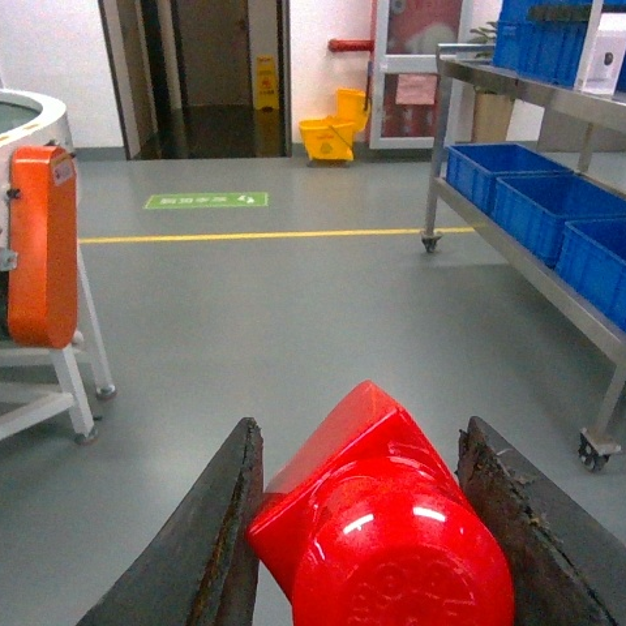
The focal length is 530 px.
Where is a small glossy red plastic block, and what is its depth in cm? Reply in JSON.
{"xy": [365, 531], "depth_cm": 6.7}
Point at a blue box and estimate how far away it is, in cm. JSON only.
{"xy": [534, 208], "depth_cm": 169.4}
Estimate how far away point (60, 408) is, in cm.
144.0
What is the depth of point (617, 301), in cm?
133.9
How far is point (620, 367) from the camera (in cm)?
127.7
